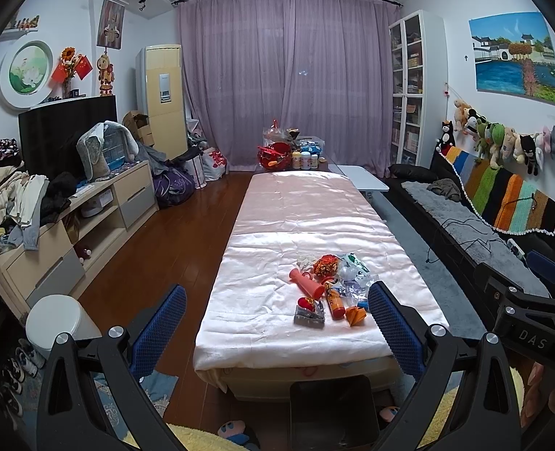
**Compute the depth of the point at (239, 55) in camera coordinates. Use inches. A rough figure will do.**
Around 78 in.

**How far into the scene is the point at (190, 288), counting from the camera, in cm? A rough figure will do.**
It's 104 cm away.

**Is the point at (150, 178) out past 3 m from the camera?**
no

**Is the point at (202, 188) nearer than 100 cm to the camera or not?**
no

